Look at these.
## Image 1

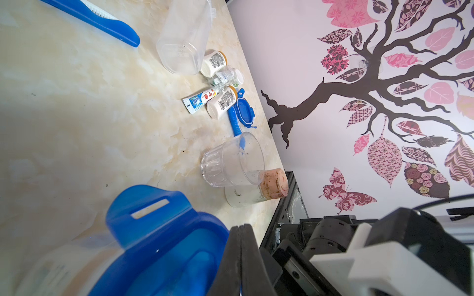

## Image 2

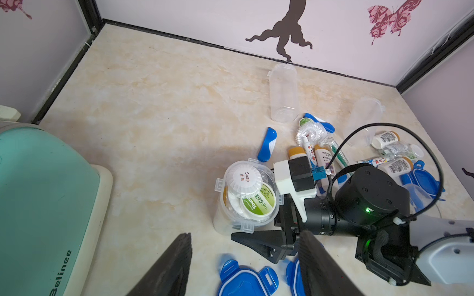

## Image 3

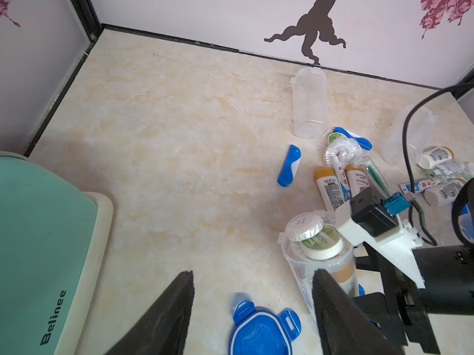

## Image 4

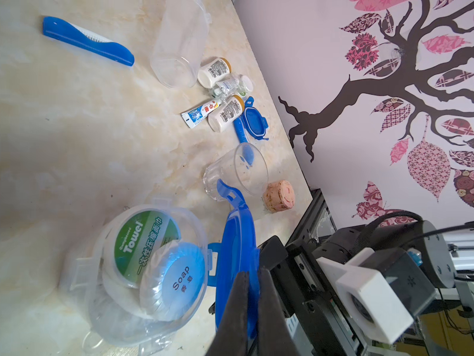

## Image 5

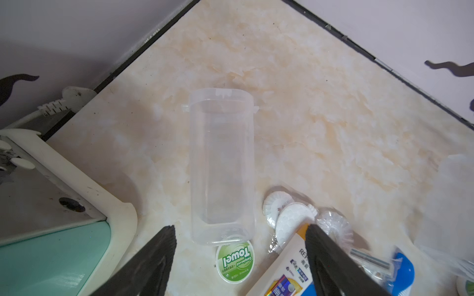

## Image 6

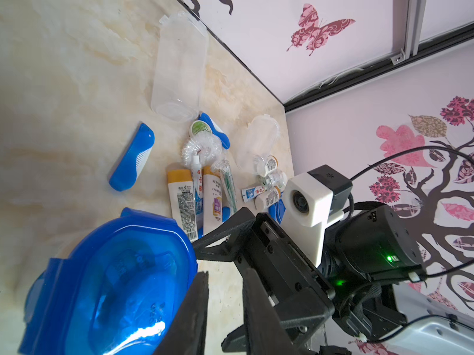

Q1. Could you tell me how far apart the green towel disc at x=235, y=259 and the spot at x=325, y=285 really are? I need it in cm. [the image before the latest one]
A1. ~14.1 cm

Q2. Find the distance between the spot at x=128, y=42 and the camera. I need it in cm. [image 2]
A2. ~50.8 cm

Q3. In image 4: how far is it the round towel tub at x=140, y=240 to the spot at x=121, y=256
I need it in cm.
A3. ~1.2 cm

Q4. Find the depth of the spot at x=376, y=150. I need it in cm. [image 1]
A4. ~58.2 cm

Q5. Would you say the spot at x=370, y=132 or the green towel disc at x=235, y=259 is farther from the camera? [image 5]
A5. the spot at x=370, y=132

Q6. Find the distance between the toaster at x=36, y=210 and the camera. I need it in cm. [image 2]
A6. ~18.4 cm

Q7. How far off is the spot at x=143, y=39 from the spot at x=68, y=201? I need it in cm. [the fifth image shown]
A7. ~26.4 cm

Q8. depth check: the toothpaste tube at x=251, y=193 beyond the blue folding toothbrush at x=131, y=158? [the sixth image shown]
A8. yes

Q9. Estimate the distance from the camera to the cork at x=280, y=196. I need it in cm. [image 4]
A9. ~32.0 cm

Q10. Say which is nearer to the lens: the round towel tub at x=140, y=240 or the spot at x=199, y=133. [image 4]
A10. the round towel tub at x=140, y=240

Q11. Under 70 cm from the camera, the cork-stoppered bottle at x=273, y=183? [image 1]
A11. yes

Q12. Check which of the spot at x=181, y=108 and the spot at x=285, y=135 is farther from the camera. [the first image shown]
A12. the spot at x=285, y=135

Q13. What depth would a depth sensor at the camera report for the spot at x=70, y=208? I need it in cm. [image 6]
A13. ~19.9 cm

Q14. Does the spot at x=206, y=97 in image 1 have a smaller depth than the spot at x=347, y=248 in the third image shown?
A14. no

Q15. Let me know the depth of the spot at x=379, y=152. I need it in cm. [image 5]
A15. ~27.7 cm

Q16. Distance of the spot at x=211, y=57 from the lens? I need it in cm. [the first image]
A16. ~37.0 cm

